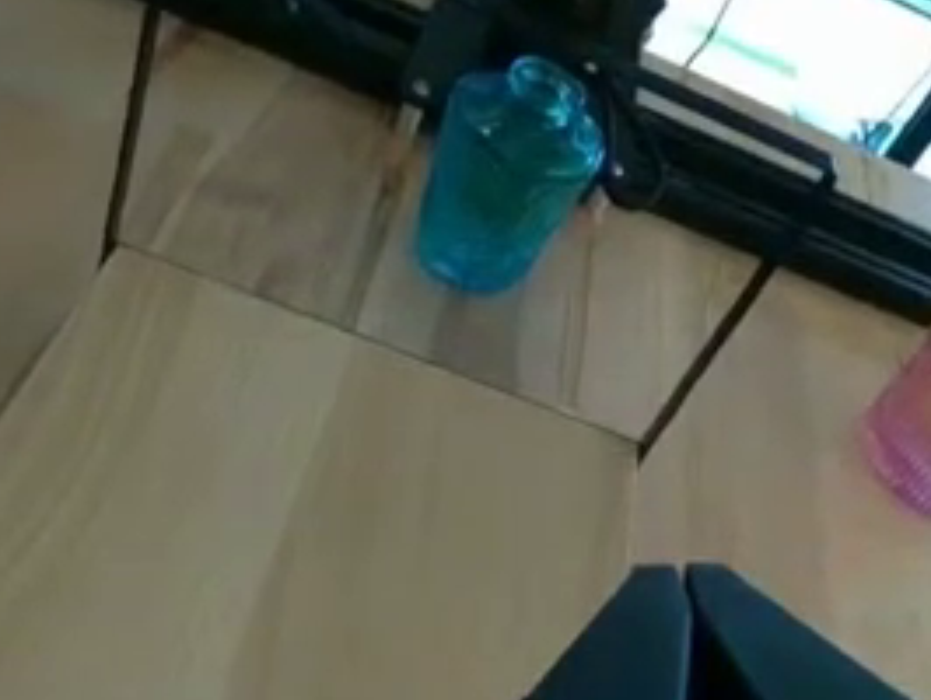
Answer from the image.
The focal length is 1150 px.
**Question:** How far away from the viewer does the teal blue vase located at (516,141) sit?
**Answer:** Close to 0.472 m.

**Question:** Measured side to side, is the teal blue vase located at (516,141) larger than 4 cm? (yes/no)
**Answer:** yes

